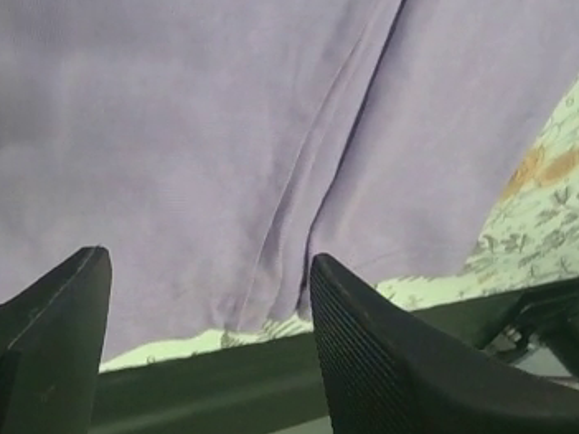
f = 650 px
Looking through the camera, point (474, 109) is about 26.4 cm away.
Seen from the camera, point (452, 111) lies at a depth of 25.8 cm.
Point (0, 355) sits 8.1 cm from the camera.
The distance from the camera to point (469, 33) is 22.6 cm.
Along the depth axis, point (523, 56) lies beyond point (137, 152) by 6.0 cm.
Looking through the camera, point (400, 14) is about 20.6 cm away.
